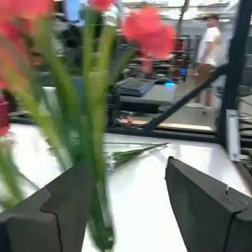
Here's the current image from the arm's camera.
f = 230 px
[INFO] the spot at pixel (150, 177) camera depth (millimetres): 488
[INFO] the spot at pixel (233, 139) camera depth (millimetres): 619
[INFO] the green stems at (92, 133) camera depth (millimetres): 110
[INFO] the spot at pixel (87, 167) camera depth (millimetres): 95
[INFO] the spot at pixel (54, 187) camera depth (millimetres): 72
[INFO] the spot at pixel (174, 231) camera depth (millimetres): 340
